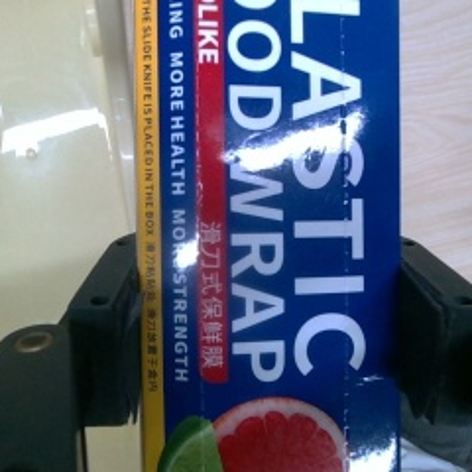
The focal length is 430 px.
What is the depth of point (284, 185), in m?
0.09
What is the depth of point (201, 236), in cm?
8.4
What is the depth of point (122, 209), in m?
0.36
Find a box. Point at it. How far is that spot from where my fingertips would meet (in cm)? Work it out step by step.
Where the fingertips would meet: at (254, 264), depth: about 11.4 cm
Box: at (268, 115), depth: about 8.4 cm
Forward = object depth - fingertip depth = 8.4 - 11.4 = -3.0 cm
Right of the fingertips: about 0.0 cm
Down from the fingertips: about -3.1 cm
Distance = sqrt(forward^2 + right^2 + down^2) = sqrt((-3.0)^2 + 0.0^2 + (-3.1)^2) = 4.3 cm
